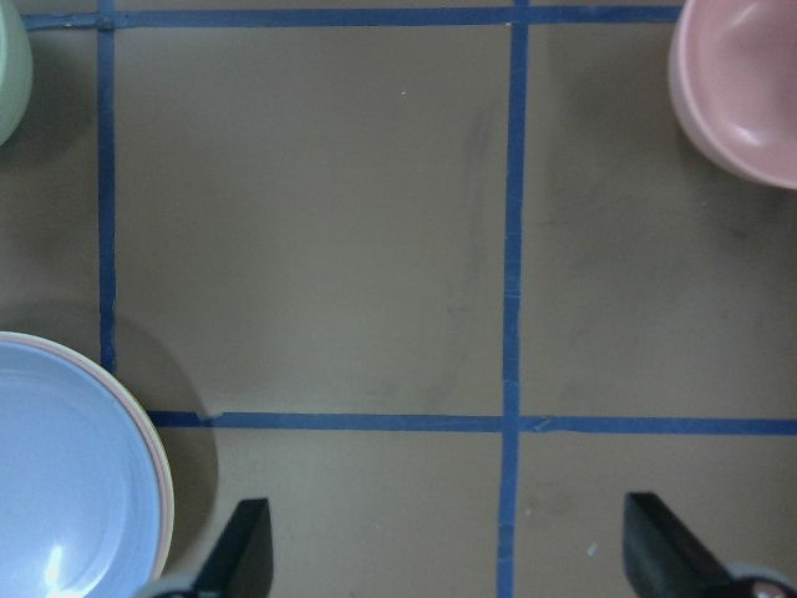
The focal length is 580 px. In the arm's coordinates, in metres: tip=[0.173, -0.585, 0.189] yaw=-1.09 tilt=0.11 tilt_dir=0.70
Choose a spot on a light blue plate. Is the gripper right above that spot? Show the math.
Light blue plate: at (81, 522)
Spot straight below the gripper: (430, 396)
Gap right in the picture: about -0.210 m
Gap up in the picture: about -0.072 m
Picture right, in the arm's axes = (cos(yaw), sin(yaw)) = (cos(-1.09), sin(-1.09)) = (0.462, -0.887)
Picture up, in the arm's axes = (-sin(yaw), cos(yaw)) = (0.887, 0.462)
Move = gap right * picture right + gap up * picture up = -0.210 * (0.462, -0.887) + (-0.072) * (0.887, 0.462) = (-0.161, 0.153) m
Target = tip + move = (0.173, -0.585) + (-0.161, 0.153) = (0.012, -0.432) m
Length of the move = sqrt((-0.161)^2 + 0.153^2) = 0.222 m
Lined up (within 0.02 m)? 0.222 >= 0.02, so no
